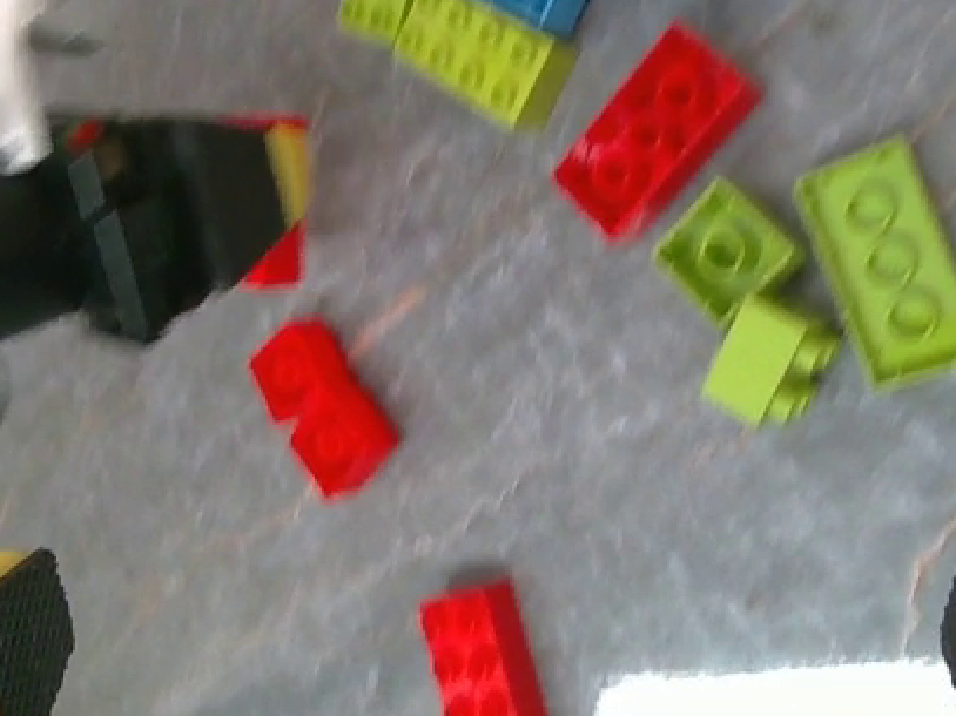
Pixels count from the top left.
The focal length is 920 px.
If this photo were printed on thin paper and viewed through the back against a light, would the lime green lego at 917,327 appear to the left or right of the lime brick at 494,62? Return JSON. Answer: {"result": "left"}
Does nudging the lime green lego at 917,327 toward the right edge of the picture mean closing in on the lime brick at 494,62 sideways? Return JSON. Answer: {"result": "no"}
